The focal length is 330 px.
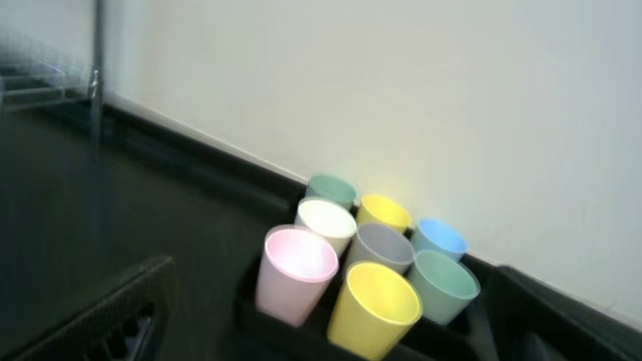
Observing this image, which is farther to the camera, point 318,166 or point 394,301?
point 318,166

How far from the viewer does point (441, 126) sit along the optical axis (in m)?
0.459

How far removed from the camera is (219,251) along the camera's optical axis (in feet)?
1.379

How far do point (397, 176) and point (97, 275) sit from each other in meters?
0.402

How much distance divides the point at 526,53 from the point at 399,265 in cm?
31.7

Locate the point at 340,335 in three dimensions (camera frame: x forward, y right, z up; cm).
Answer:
(31.2, 2.6, -14.9)

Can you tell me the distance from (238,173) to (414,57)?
1.111ft

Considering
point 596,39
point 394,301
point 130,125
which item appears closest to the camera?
point 394,301

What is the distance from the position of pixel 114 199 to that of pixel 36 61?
400mm

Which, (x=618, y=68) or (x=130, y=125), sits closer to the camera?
(x=618, y=68)

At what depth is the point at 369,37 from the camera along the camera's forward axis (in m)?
0.457

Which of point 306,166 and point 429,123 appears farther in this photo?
point 306,166

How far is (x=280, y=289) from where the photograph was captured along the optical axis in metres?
0.303

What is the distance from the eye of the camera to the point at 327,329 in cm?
35.0

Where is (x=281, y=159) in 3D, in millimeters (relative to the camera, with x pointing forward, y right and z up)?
(550, -55, 36)

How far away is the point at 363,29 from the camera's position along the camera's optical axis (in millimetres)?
456

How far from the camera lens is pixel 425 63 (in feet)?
1.468

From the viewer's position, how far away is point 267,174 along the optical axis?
0.556 meters

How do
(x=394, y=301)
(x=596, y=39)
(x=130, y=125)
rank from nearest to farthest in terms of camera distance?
(x=394, y=301) → (x=596, y=39) → (x=130, y=125)

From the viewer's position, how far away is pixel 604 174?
42.9 cm

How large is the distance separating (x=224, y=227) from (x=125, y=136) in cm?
30.1

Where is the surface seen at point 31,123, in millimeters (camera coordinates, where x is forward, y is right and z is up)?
(565, -496, 101)

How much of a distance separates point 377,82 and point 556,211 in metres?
0.312
